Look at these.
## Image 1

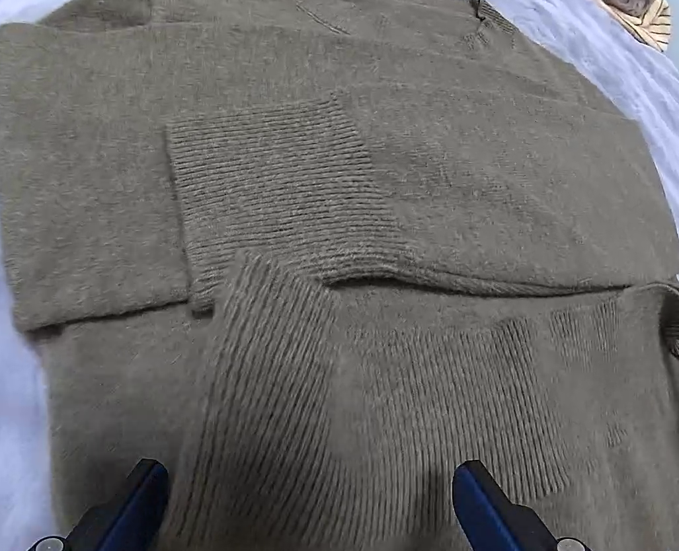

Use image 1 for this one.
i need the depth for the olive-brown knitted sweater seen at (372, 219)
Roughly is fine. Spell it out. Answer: Fifteen centimetres
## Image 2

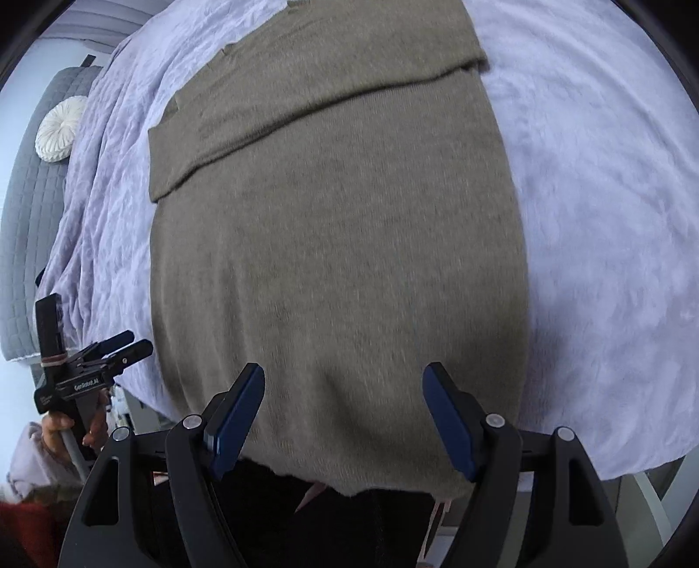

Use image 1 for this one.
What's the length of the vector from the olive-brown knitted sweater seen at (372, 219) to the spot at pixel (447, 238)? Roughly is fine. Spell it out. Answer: Three centimetres
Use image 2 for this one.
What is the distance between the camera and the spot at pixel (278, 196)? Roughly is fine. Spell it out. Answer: Nineteen centimetres
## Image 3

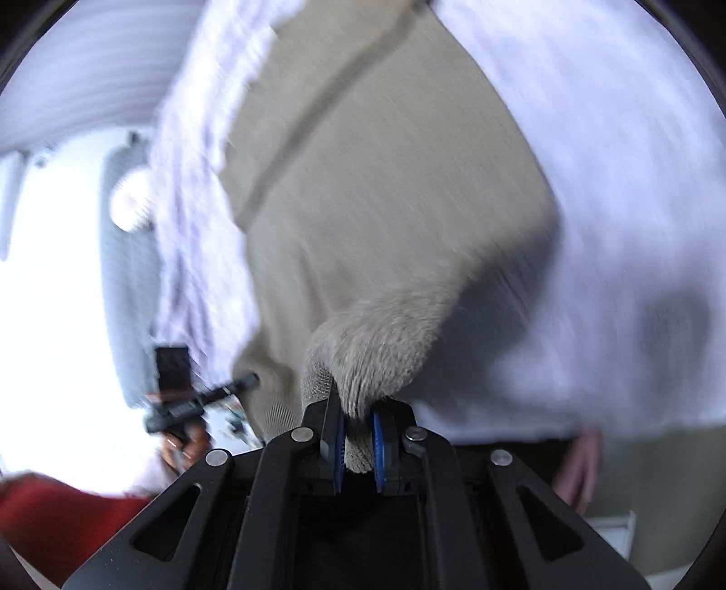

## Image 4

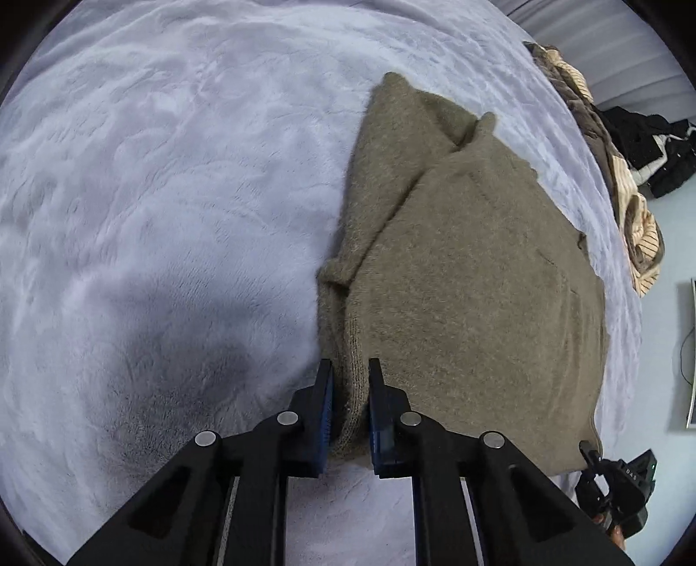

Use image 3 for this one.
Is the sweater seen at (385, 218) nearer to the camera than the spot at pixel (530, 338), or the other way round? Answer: The spot at pixel (530, 338)
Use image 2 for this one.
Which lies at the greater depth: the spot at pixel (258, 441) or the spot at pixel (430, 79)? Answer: The spot at pixel (258, 441)
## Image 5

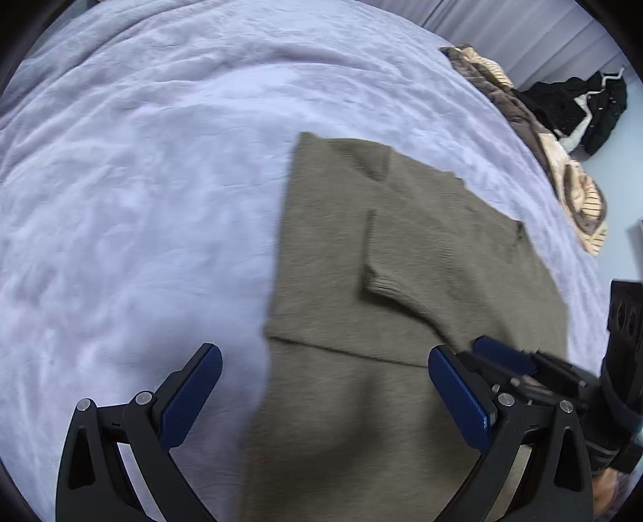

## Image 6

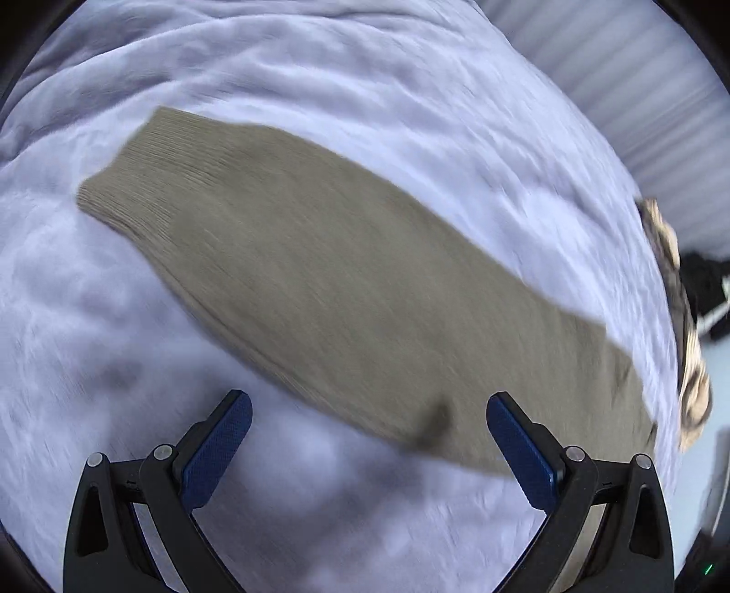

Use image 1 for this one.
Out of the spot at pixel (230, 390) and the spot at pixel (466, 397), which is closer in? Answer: The spot at pixel (230, 390)
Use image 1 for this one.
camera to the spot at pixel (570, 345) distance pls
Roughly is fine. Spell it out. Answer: Seventeen centimetres
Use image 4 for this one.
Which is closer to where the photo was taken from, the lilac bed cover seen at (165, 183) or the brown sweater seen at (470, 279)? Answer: The lilac bed cover
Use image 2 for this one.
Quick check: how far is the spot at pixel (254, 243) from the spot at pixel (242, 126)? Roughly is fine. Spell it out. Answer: Twelve centimetres
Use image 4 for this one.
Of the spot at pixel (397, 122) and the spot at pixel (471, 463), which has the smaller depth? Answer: The spot at pixel (471, 463)
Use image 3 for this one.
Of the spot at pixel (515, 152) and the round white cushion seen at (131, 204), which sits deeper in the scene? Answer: The round white cushion seen at (131, 204)
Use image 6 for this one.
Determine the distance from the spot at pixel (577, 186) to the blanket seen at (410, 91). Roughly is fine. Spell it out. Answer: Twenty-eight centimetres
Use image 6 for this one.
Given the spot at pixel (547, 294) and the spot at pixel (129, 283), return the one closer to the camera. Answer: The spot at pixel (129, 283)
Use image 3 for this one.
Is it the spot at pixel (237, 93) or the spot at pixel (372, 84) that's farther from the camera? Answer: The spot at pixel (237, 93)
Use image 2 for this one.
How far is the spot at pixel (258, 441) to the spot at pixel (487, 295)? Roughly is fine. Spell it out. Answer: Twenty-two centimetres
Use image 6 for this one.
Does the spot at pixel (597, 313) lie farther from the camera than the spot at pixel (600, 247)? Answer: No
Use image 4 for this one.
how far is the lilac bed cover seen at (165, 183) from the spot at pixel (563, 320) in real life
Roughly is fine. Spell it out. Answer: Thirty-two centimetres
